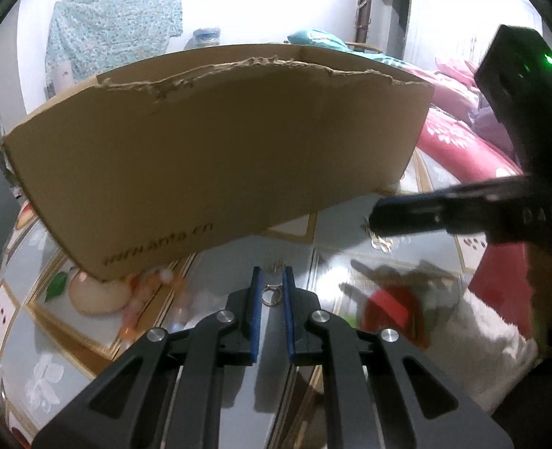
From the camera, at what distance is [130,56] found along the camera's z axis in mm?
1224

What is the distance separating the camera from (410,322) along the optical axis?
0.114 meters

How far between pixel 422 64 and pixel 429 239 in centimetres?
272.3

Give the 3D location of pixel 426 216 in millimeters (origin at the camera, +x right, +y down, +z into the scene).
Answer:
(75, -4, 93)

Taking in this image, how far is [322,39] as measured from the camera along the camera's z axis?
0.661 m

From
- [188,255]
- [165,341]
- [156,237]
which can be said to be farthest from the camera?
[188,255]

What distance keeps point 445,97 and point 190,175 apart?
74.6cm

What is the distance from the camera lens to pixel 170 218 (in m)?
0.111

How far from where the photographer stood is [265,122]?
9.7 cm

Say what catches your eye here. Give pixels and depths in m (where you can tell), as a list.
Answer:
- pink bead bracelet (151, 294)
- small gold ring (271, 294)
- box (216, 162): 0.101 m

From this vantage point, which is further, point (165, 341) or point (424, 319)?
point (424, 319)

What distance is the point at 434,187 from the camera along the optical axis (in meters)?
0.215

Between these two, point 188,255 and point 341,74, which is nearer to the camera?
point 341,74

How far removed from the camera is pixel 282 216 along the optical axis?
0.158 meters

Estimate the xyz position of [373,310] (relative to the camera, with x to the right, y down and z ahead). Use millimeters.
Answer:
(59, 52, 120)

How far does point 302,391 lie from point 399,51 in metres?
3.441

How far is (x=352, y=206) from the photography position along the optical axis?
0.182 metres

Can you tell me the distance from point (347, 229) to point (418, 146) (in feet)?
0.851
